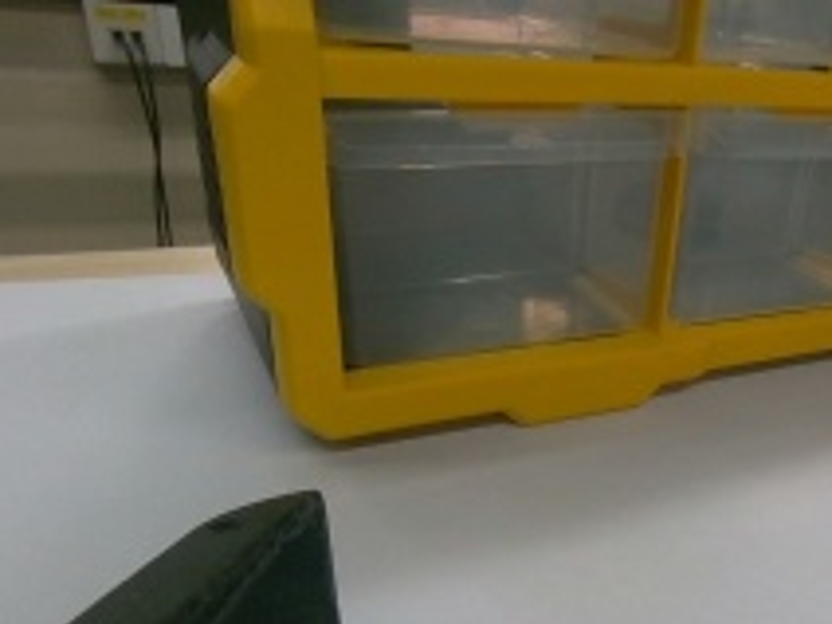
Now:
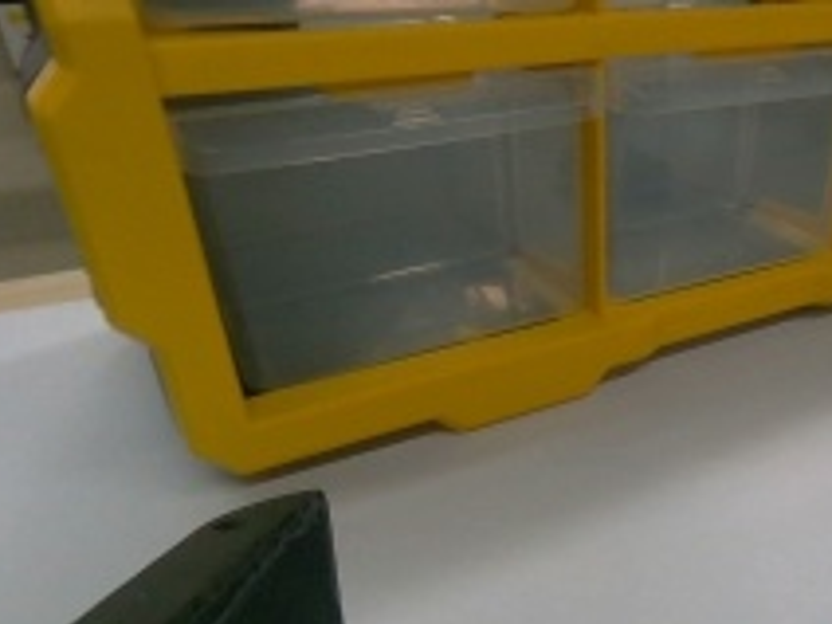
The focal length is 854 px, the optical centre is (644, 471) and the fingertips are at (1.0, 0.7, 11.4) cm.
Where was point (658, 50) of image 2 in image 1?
[737, 103]
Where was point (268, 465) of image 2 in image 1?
[355, 433]
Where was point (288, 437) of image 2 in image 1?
[375, 411]
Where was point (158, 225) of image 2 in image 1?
[301, 208]
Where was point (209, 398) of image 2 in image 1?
[315, 367]
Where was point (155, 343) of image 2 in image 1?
[277, 312]
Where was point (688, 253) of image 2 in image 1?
[739, 288]
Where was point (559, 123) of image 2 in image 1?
[646, 158]
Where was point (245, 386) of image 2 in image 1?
[345, 360]
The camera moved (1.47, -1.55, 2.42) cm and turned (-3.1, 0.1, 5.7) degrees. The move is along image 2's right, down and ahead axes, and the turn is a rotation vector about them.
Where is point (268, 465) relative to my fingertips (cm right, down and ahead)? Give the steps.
In image 1: (355, 433)
Lens distortion: small
Without the rotation = (355, 433) rotated by (3.1, -0.1, -5.7) degrees = (348, 416)
Shift in x = 348 − 268 = 80 px
Pixels from centre = 348 − 644 = -296 px
Depth = (focal length × move right − pixels from centre × move ahead) / shift = (854 × 1.47 − (-296) × 2.42) / 80 = (1255.38 − (-716.32)) / 80 = 1971.7 / 80 = 24.6 cm
Right of the camera = (x − centre x) × depth / focal length = (268 − 644) × 24.6 / 854 = -10.8 cm
Down from the camera = (y − centre y) × depth / focal length = (465 − 471) × 24.6 / 854 = -0.2 cm
From the fingertips = (right, down, depth) − fingertips = (-10.8, -0.2, 24.6) − (1.0, 0.7, 11.4) = (-11.8, -0.9, 13.2) cm
Between the fingers? no
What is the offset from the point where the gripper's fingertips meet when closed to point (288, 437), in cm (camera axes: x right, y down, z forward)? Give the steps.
In image 1: (375, 411)
Lens distortion: small
Without the rotation = (375, 411) rotated by (3.1, -0.1, -5.7) degrees = (365, 392)
Shift in x = 365 − 288 = 77 px
Pixels from centre = 365 − 644 = -279 px
Depth = (focal length × move right − pixels from centre × move ahead) / shift = (854 × 1.47 − (-279) × 2.42) / 77 = (1255.38 − (-675.18)) / 77 = 1930.56 / 77 = 25.1 cm
Right of the camera = (x − centre x) × depth / focal length = (288 − 644) × 25.1 / 854 = -10.5 cm
Down from the camera = (y − centre y) × depth / focal length = (437 − 471) × 25.1 / 854 = -1.0 cm
From the fingertips = (right, down, depth) − fingertips = (-10.5, -1.0, 25.1) − (1.0, 0.7, 11.4) = (-11.5, -1.7, 13.7) cm
Between the fingers? no
